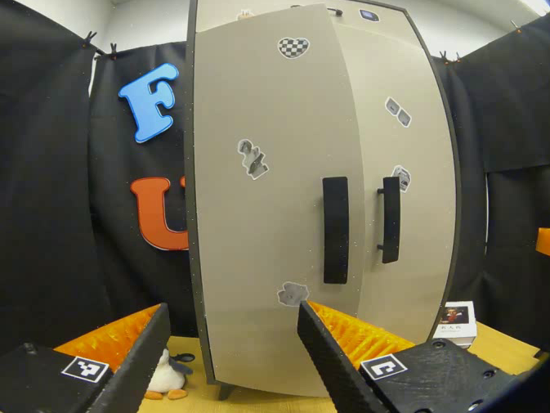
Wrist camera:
The spot at (188, 358) from the spot at (60, 202), distance? Give it in cm. About 67.1 cm apart.
What depth would a depth sensor at the camera report for the spot at (358, 369)? Give it in cm. Estimated at 7.9 cm.
Work out how far the spot at (188, 358) is from the camera's viewpoint. Give it in cm. 48.1 cm.
Please identify which of the spot at (106, 33) and the spot at (60, 202) is nearest the camera. The closer one is the spot at (60, 202).
Which is the more distant of the spot at (66, 341) and the spot at (96, 305)? The spot at (96, 305) is farther.
